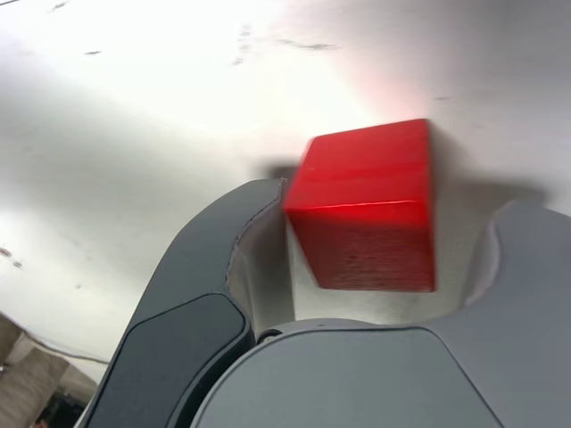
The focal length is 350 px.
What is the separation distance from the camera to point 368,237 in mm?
100

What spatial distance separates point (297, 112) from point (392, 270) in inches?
2.47

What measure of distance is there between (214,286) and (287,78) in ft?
0.244

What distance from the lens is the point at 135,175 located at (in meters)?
0.173

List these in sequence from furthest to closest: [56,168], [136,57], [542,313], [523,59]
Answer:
[56,168] → [136,57] → [523,59] → [542,313]

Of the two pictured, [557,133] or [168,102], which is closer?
[557,133]

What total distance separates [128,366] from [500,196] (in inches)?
4.98

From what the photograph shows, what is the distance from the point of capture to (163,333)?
0.069m

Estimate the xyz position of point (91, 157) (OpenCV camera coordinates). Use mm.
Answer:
(-96, -29, 174)

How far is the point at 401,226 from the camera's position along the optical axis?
0.309 ft

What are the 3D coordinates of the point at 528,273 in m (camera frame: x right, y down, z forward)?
(0.050, 0.012, 0.069)

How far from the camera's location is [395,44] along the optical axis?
0.326 ft

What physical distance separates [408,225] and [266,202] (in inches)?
1.58

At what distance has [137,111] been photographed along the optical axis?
144mm

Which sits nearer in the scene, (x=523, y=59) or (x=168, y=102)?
(x=523, y=59)

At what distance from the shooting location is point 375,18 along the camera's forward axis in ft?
0.317

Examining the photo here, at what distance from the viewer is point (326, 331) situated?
0.062 metres

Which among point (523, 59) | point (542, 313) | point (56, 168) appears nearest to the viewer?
point (542, 313)

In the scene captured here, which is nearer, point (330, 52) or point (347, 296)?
point (330, 52)

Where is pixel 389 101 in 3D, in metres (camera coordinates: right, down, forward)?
(0.034, -0.036, 0.111)

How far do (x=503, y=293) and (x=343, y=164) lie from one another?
0.058 m

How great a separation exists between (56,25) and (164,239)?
0.117 meters

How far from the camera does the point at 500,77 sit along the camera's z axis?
0.098m
